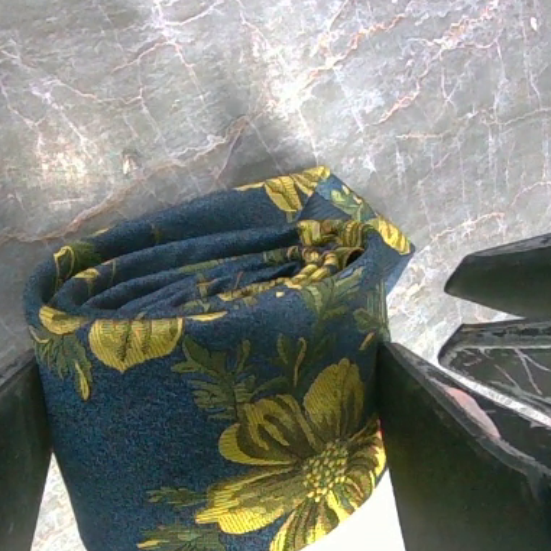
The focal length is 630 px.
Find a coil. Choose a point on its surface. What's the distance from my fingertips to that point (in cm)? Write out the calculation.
Where the fingertips would meet: at (215, 357), depth ≈ 14.9 cm
Coil: at (223, 365), depth ≈ 11.2 cm
Forward = object depth - fingertip depth = 11.2 - 14.9 = -3.7 cm
Right of the fingertips ≈ 0.2 cm
Down from the fingertips ≈ -0.3 cm
Straight-line distance = √(forward² + right² + down²) = √((-3.7)² + 0.2² + (-0.3)²) = 3.7 cm
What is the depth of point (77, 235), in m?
0.160
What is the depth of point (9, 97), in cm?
14.4
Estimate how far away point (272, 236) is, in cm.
15.4
